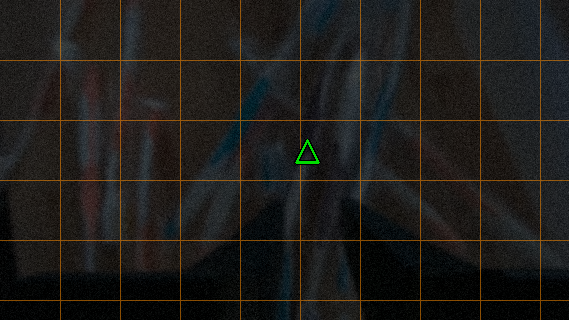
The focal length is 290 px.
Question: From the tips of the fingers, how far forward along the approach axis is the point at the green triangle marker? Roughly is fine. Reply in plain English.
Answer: To be level with the point at the green triangle marker, the gripper must still advance 5 cm.

